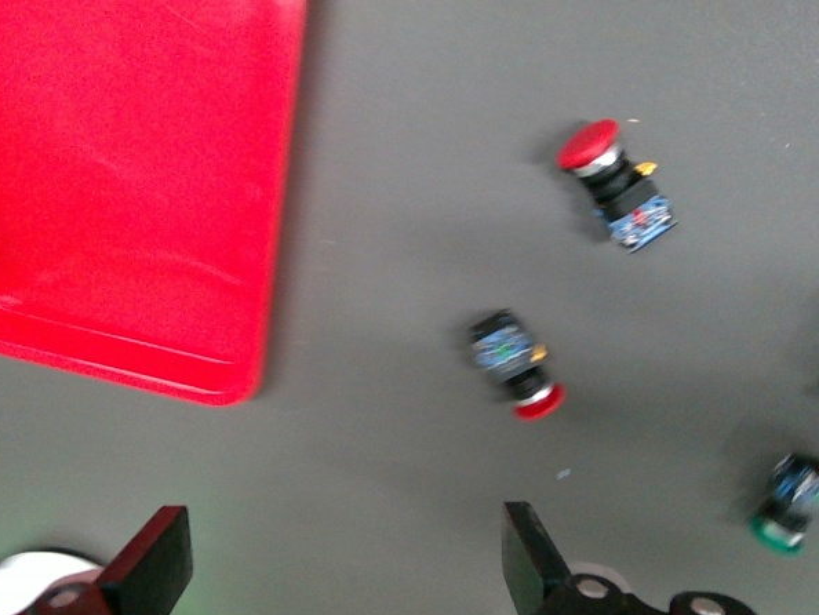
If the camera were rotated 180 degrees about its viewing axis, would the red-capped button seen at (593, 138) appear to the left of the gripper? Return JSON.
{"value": "yes"}
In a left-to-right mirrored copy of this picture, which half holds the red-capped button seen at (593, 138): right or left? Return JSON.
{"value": "left"}
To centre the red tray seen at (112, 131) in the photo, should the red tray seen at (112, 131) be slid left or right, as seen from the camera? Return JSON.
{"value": "right"}
